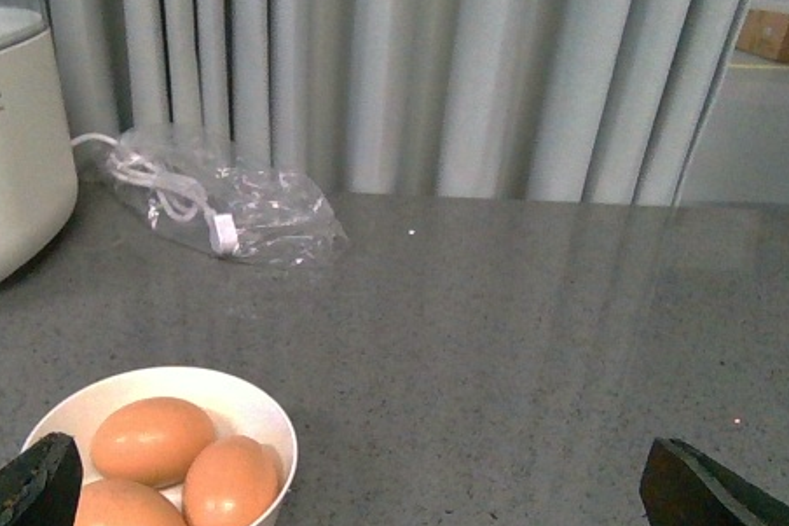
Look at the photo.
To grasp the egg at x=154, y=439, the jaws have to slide left.
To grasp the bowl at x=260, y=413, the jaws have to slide left.
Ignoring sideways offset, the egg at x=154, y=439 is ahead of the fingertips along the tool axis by 6 inches.
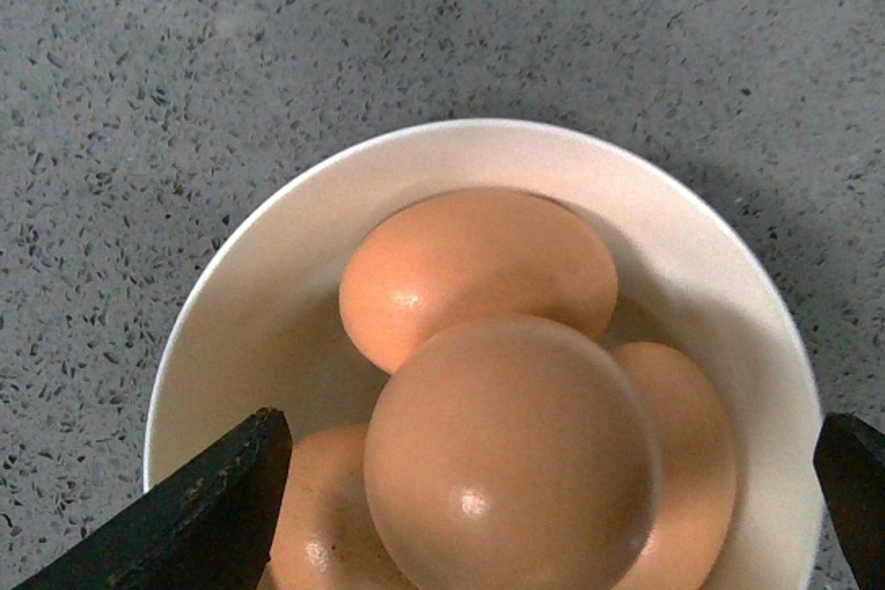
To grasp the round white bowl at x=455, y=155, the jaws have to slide left.
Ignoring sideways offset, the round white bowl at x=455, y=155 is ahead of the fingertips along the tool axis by 2 inches.
